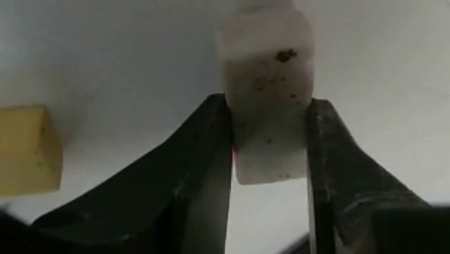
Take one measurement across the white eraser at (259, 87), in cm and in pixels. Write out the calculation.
Real span ~ 1.9 cm
Edge pixels: (224, 92), (312, 81)
Span in the image = sqrt((312 - 224)**2 + (92 - 81)**2) = 89 px
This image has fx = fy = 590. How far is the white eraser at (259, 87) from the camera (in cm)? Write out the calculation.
Distance = focal length * real span / span in the image = 590 * 1.9 / 89 = 12.6 cm
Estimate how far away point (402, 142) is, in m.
0.185
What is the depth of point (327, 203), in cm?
8.4
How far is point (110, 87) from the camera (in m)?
0.146
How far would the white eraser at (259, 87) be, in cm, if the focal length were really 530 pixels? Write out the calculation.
Distance = focal length * real span / span in the image = 530 * 1.9 / 89 = 11.3 cm
